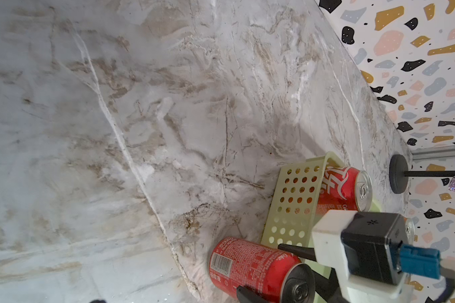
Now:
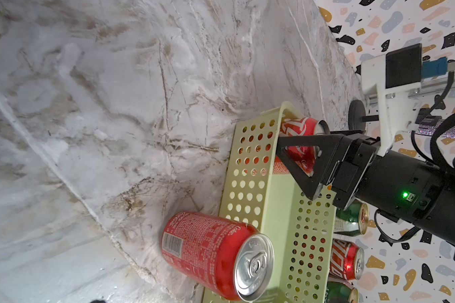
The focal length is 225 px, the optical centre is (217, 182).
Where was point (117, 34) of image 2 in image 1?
[198, 91]
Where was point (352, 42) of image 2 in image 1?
[394, 101]
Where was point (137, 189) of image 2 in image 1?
[196, 211]
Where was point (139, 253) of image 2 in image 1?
[191, 268]
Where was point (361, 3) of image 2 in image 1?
[403, 69]
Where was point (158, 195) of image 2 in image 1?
[212, 220]
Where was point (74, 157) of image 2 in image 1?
[156, 179]
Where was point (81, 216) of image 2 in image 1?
[153, 227]
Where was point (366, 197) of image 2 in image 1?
moved
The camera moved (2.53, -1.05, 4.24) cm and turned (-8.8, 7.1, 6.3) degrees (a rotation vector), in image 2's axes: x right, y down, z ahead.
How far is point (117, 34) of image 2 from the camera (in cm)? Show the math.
In image 1: (198, 91)
Lens distortion: small, but non-square pixels can throw off triangulation
Depth by eye ≈ 22.0 cm
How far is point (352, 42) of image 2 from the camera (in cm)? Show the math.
In image 1: (394, 101)
Lens distortion: small, but non-square pixels can throw off triangulation
Depth by eye ≈ 60.3 cm
